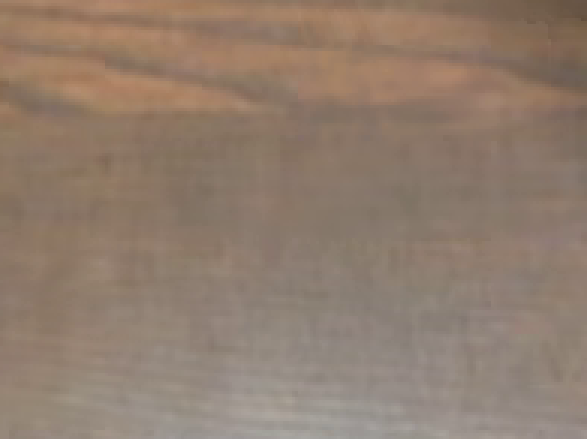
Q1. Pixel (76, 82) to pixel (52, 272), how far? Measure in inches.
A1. The Euclidean distance from pixel (76, 82) to pixel (52, 272) measures 2.7 inches.

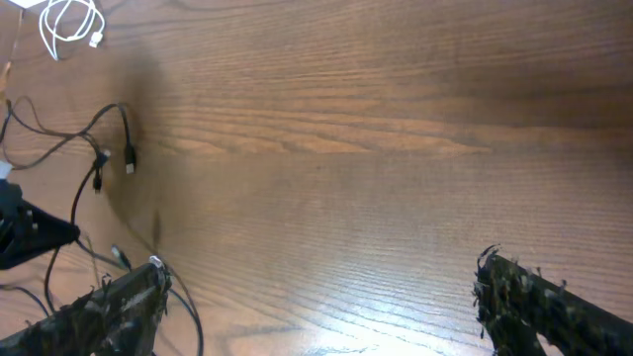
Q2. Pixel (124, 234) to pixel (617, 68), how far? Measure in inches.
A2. The Euclidean distance from pixel (124, 234) to pixel (617, 68) measures 22.6 inches.

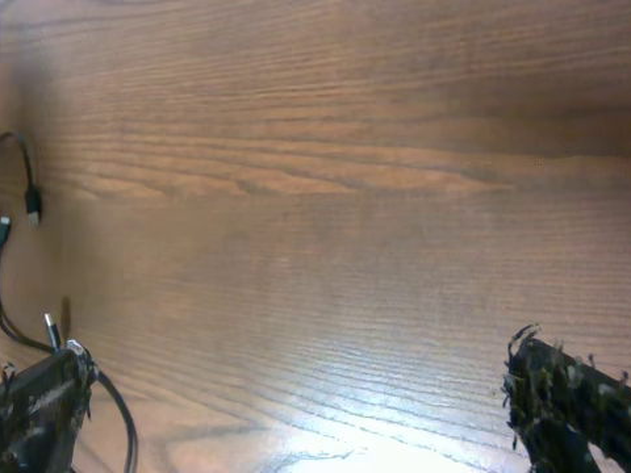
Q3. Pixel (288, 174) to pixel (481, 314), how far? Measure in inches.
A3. The Euclidean distance from pixel (288, 174) to pixel (481, 314) measures 6.9 inches.

